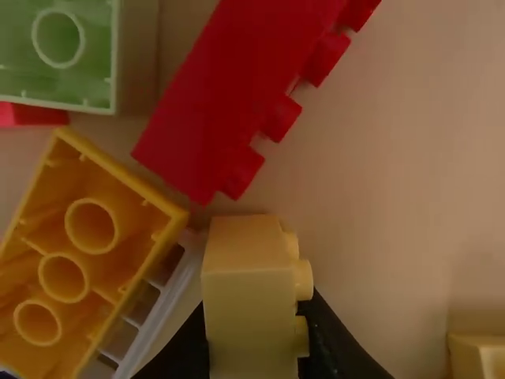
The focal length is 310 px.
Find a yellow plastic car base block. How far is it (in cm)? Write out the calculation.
Position in the image: (88, 232)
Opposite edges: (8, 227), (123, 309)
Size in the image = √((123 − 8)² + (309 − 227)²) = 141 px
Real size ≈ 3.3 cm
Depth = focal length × real size / size in the image = 310 × 3.3 / 141 = 7.3 cm
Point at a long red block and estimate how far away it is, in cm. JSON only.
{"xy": [225, 96], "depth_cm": 6.1}
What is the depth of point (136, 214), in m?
0.074
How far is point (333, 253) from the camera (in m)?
0.099
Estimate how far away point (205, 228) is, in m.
0.102
